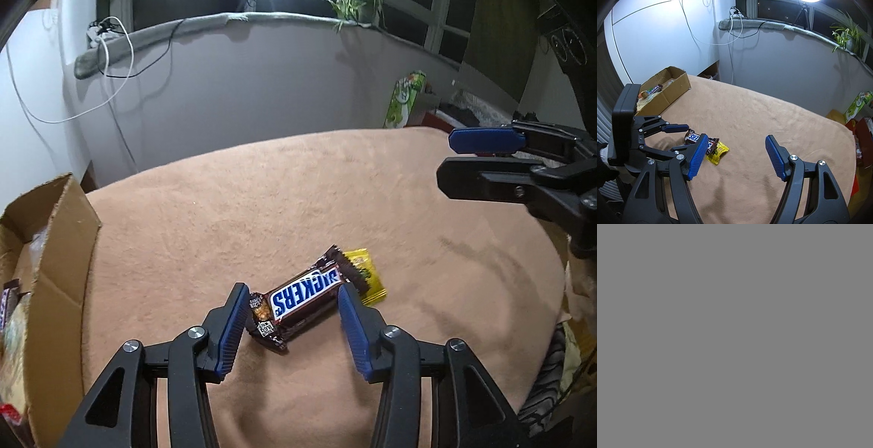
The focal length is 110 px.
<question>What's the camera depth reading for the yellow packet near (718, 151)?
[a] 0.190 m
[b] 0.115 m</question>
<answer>[a] 0.190 m</answer>
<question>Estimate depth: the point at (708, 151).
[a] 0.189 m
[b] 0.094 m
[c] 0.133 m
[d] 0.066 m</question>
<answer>[a] 0.189 m</answer>
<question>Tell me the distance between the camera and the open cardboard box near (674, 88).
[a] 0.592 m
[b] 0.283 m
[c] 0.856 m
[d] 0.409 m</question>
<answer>[b] 0.283 m</answer>
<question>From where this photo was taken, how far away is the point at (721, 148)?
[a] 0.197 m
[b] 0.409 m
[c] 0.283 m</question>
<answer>[a] 0.197 m</answer>
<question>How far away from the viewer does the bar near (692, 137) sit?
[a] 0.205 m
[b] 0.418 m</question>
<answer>[a] 0.205 m</answer>
